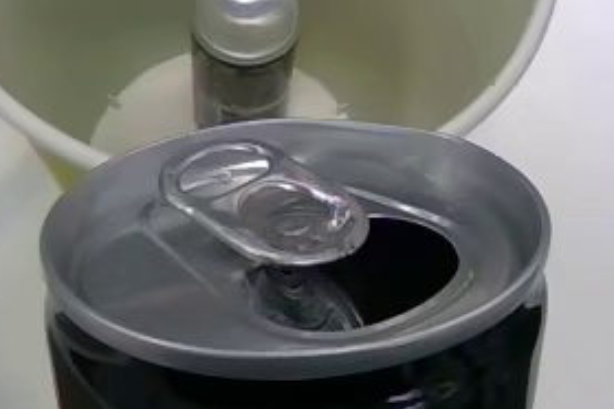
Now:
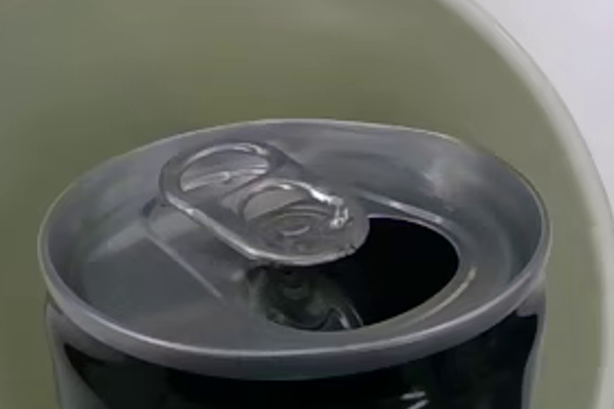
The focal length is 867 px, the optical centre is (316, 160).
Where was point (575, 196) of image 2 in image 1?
out of view
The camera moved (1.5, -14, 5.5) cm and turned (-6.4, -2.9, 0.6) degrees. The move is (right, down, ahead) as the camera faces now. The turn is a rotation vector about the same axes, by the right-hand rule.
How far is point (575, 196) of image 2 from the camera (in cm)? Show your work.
Same point in image 1: out of view, so can't triangulate
Depth by eye ~ 23.0 cm
